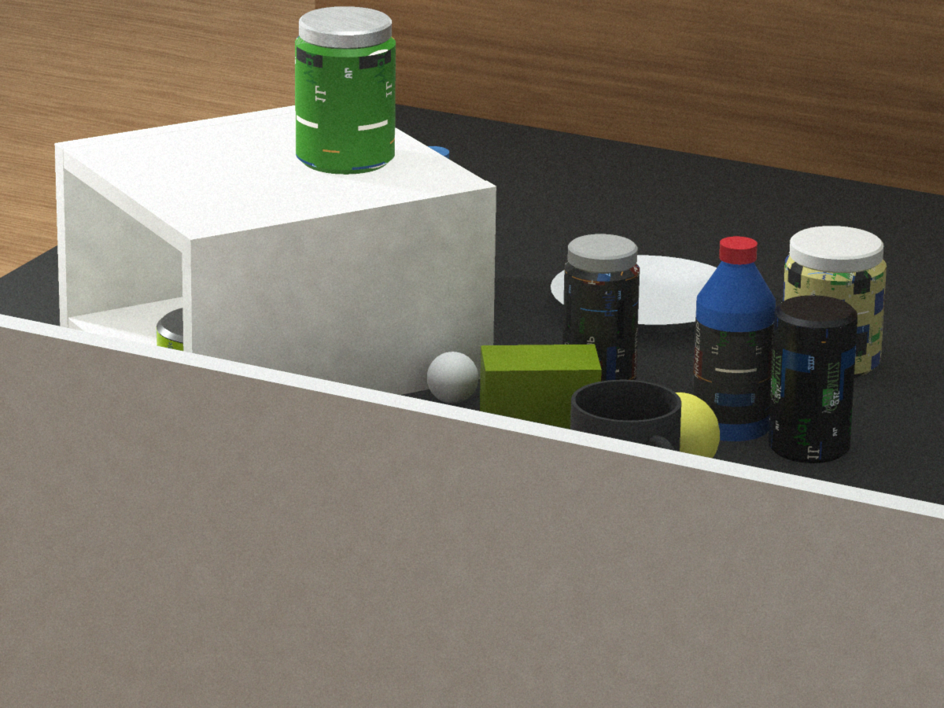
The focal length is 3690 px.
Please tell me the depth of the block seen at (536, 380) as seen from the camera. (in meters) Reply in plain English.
The block seen at (536, 380) sits about 2.98 meters away.

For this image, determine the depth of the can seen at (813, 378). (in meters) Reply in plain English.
It's about 2.93 meters away.

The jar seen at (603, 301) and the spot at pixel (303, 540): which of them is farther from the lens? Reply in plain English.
I'd go with the jar seen at (603, 301).

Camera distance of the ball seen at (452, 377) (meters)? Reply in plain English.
It's 3.04 meters away.

